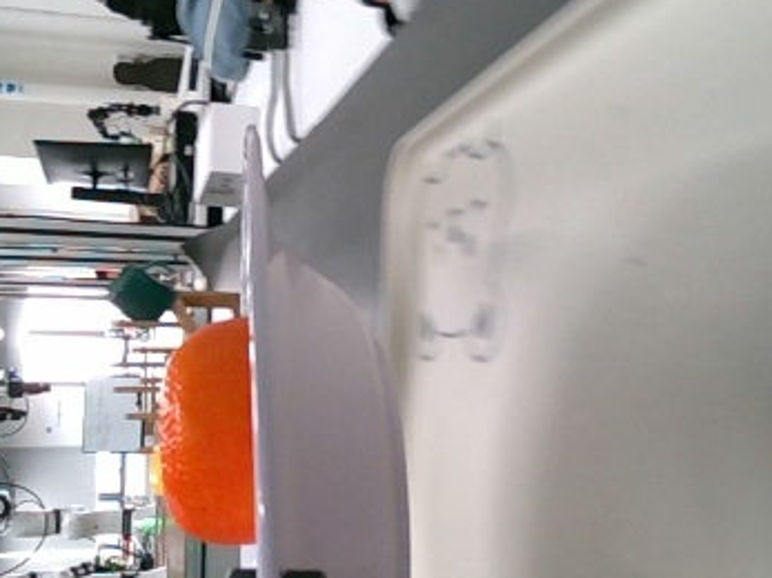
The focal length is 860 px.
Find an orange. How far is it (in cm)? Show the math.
Position in the image: (203, 416)
Opposite edges: (202, 328), (208, 542)
Span in the image = sqrt((208 - 202)^2 + (542 - 328)^2) = 214 px
Actual span: about 5.7 cm
Depth = focal length * actual span / span in the image = 860 * 5.7 / 214 = 22.9 cm
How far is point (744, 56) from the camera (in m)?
0.203
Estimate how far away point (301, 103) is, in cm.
82.6
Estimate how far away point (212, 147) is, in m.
1.146
